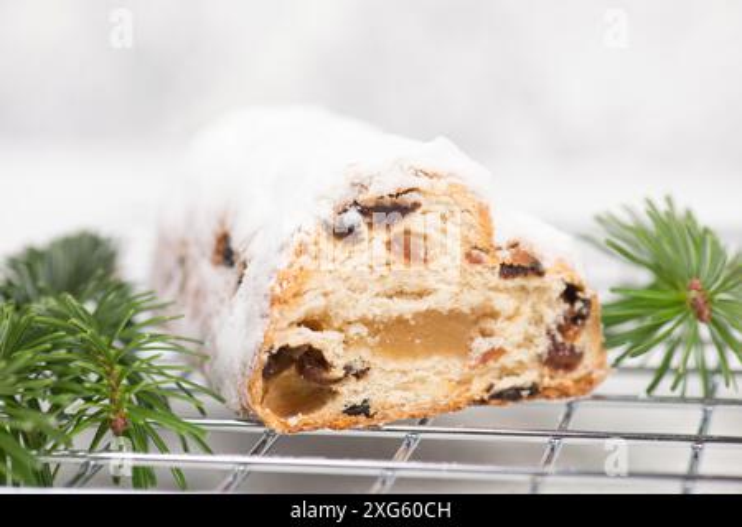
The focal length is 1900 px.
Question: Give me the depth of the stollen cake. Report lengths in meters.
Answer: 0.490 metres or so.

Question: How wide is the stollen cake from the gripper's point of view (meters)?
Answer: I'd say 0.078 metres.

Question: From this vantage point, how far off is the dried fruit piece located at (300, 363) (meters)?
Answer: The camera is 0.491 metres from the dried fruit piece located at (300, 363).

